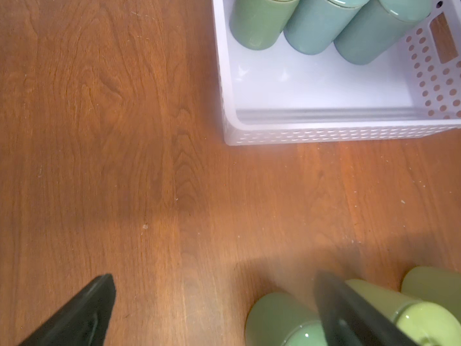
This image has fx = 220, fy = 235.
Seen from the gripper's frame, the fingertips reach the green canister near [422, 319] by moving 17 cm right, 11 cm down and 4 cm forward.
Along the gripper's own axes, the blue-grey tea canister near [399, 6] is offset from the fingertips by 22 cm right, 12 cm up and 25 cm forward.
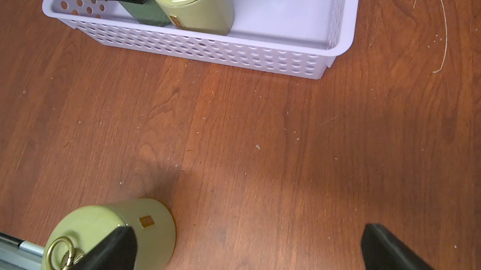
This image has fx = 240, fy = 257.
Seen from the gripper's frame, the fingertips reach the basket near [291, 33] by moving 5 cm right, 3 cm up and 25 cm forward.
